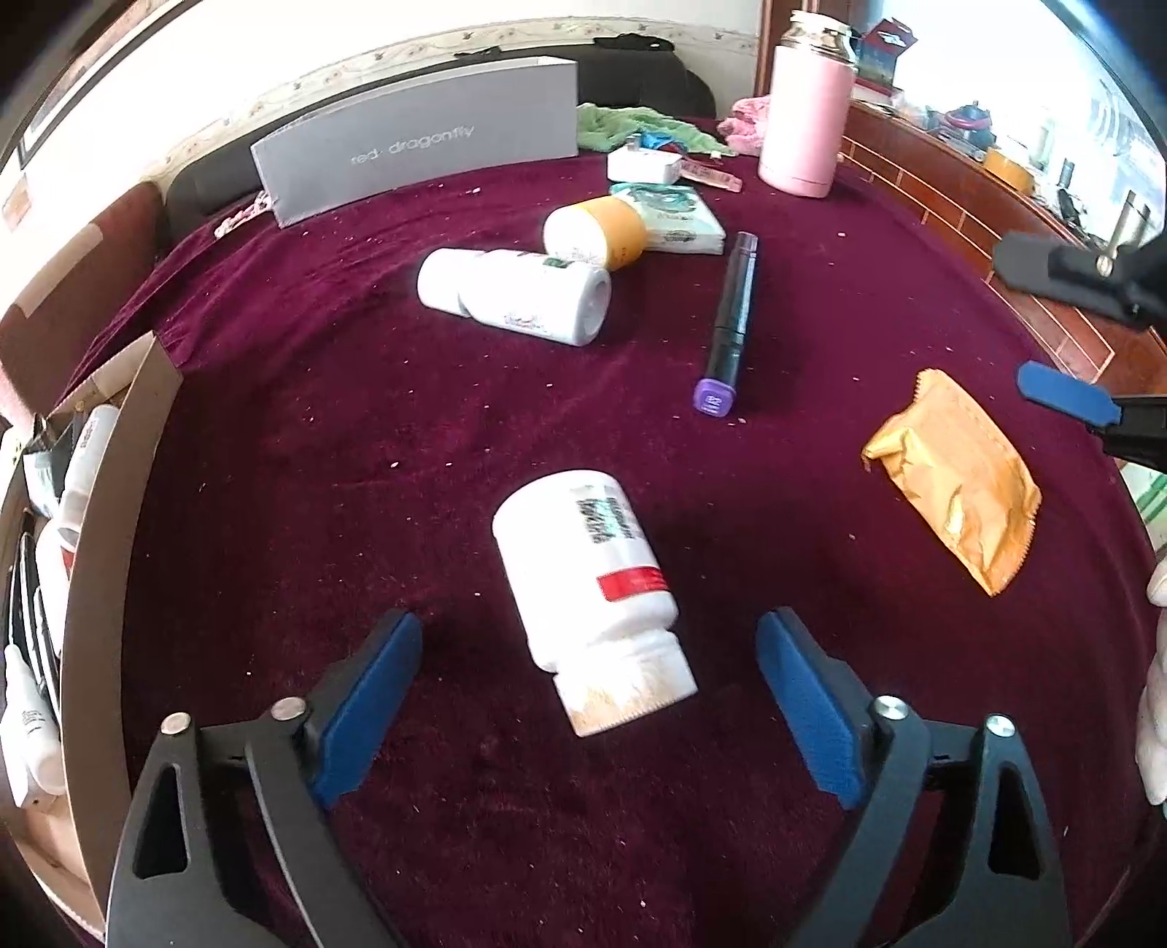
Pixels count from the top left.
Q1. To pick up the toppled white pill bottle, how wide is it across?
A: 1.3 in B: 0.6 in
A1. A

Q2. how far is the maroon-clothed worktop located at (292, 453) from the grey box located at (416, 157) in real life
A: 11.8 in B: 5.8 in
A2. A

